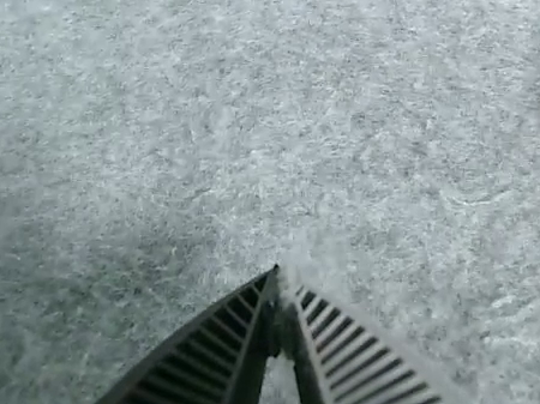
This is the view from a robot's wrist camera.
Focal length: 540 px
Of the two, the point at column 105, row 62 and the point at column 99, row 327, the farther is the point at column 105, row 62.
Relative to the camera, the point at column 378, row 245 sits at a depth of 20.6 centimeters.
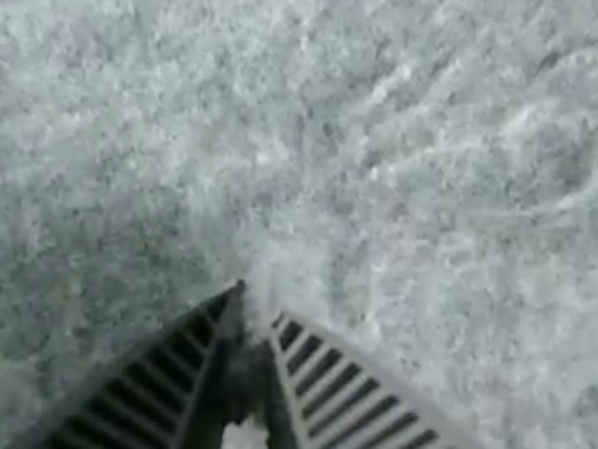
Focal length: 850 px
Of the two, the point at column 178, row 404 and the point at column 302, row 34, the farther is the point at column 302, row 34.
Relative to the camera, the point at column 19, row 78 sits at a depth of 15.3 centimeters.
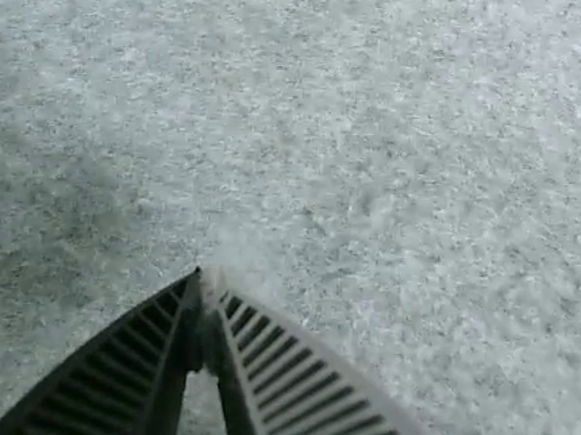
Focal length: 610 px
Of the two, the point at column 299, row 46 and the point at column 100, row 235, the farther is the point at column 299, row 46.
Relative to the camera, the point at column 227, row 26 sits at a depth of 28.7 centimeters.
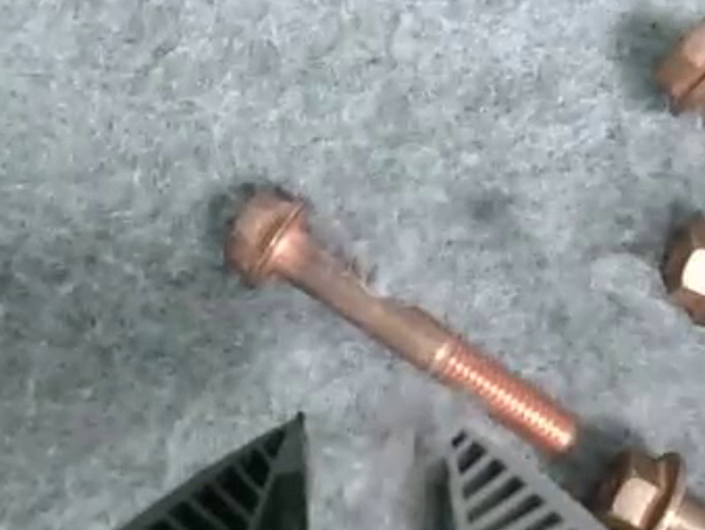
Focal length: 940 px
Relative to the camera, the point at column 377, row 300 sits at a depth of 18.0 centimeters.
